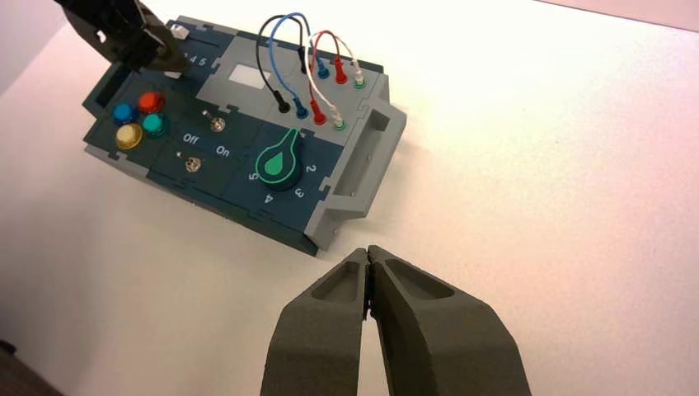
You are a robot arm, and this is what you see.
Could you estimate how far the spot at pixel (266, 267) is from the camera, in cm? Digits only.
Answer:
42.7
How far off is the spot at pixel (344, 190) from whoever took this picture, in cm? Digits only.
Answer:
36.3
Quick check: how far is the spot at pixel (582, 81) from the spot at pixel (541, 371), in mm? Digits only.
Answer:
361
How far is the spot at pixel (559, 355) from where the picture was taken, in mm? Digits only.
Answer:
350
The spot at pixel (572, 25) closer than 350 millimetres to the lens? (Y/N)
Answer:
N
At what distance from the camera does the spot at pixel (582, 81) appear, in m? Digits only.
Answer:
0.454
